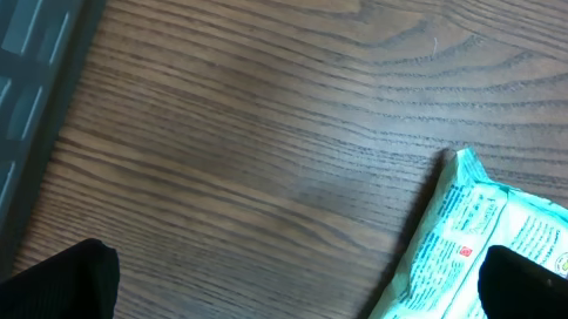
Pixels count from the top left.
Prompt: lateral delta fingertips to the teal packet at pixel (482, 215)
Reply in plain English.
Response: I need to move sideways to line up with the teal packet at pixel (482, 215), and the move is 9.2 cm to the right.

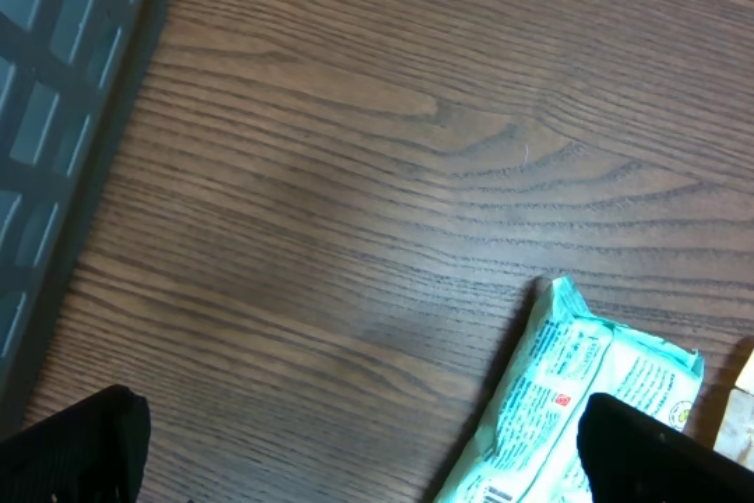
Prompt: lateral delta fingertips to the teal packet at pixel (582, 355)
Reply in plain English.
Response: I need to move sideways to line up with the teal packet at pixel (582, 355), and the move is 9.1 cm to the right.

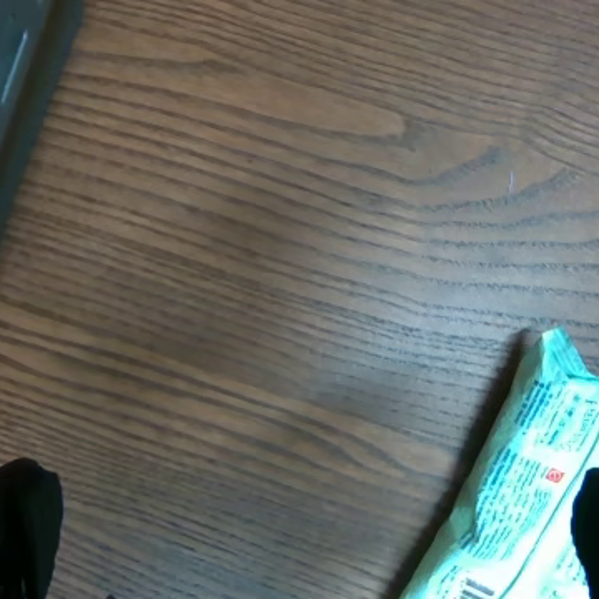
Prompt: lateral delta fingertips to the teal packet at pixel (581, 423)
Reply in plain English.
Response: I need to move sideways to line up with the teal packet at pixel (581, 423), and the move is 9.2 cm to the right.

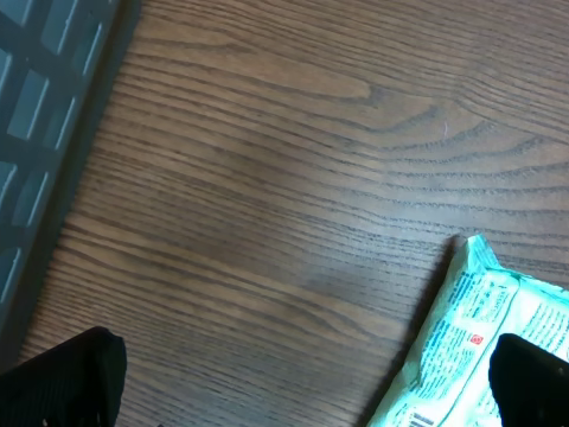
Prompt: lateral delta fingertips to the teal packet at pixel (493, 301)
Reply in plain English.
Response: I need to move sideways to line up with the teal packet at pixel (493, 301), and the move is 9.1 cm to the right.

